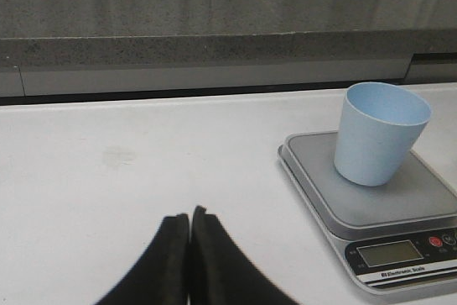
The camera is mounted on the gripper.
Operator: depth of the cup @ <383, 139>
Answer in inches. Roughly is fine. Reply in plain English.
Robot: Seen from the camera, the cup @ <383, 139> lies at a depth of 14 in.
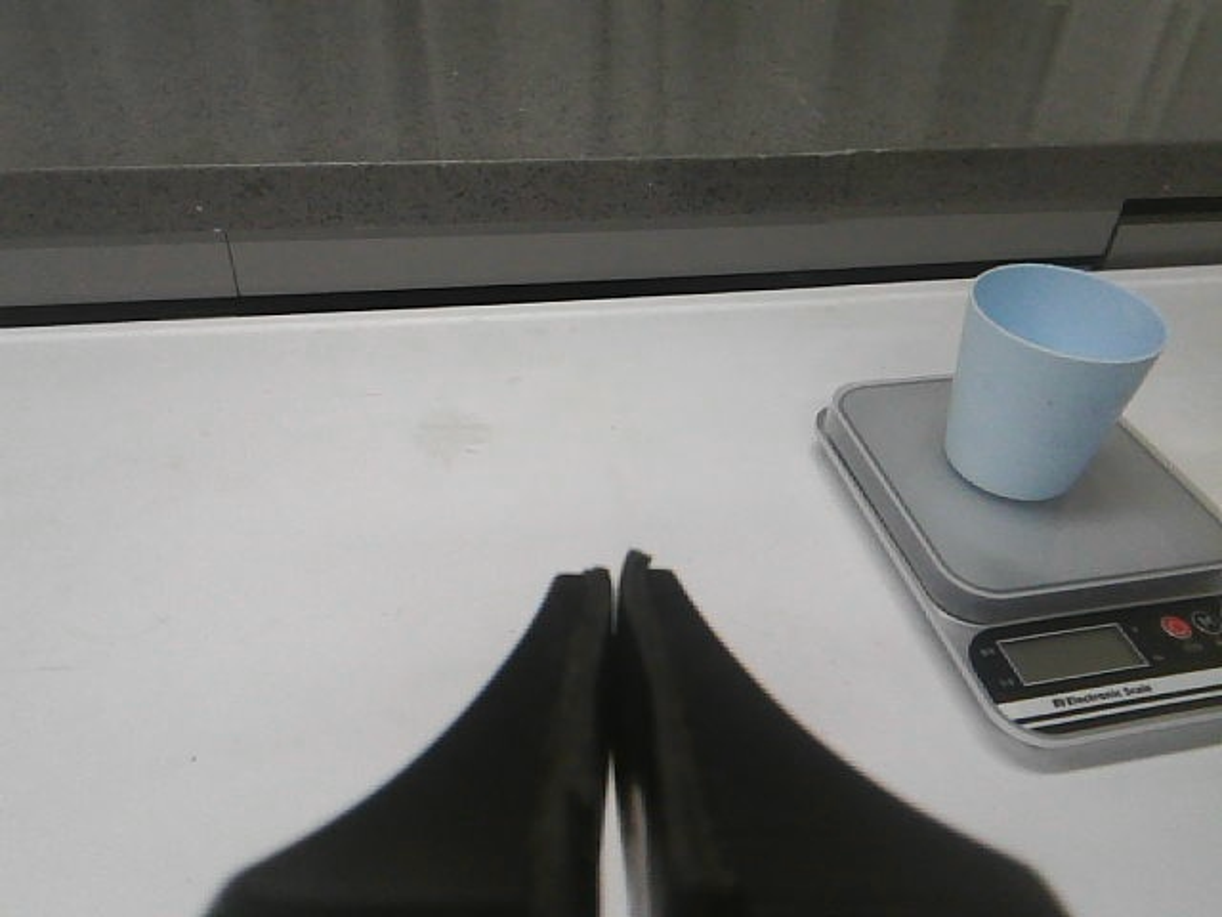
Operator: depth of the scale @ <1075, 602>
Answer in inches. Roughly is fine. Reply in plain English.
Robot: Seen from the camera, the scale @ <1075, 602> lies at a depth of 15 in.
